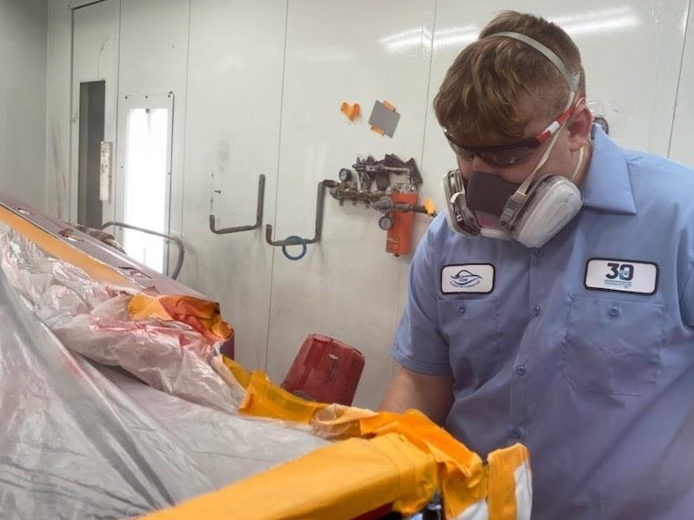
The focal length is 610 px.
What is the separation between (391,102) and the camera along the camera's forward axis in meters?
2.39

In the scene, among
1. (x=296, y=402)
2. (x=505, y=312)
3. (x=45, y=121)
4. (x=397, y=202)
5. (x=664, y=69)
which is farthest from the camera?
(x=45, y=121)

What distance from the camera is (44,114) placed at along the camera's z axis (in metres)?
4.92

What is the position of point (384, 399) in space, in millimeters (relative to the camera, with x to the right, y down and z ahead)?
(78, 295, 1286)

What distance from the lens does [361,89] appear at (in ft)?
8.22

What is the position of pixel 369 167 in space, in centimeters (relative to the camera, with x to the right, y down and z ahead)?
(9, -36, 240)

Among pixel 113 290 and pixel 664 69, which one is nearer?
pixel 113 290

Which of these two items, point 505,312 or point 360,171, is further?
point 360,171

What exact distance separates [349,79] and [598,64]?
3.48ft

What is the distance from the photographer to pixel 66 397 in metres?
0.74

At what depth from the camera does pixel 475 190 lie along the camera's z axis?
1010mm

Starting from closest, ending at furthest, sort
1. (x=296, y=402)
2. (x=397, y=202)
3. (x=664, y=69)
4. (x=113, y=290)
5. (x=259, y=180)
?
(x=296, y=402) → (x=113, y=290) → (x=664, y=69) → (x=397, y=202) → (x=259, y=180)

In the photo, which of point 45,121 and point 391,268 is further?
point 45,121

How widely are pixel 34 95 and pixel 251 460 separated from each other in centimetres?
506

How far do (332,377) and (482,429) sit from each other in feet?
1.22

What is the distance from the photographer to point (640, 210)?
1.00 meters

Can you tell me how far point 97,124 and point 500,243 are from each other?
4.08 metres

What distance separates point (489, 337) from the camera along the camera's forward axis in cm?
113

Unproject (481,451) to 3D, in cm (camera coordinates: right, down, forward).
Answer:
(25, 36, 115)

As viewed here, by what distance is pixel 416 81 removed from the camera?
2304 millimetres

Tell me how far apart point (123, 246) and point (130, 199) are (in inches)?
14.1

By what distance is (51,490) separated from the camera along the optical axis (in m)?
0.57

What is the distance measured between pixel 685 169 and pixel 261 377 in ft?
2.55
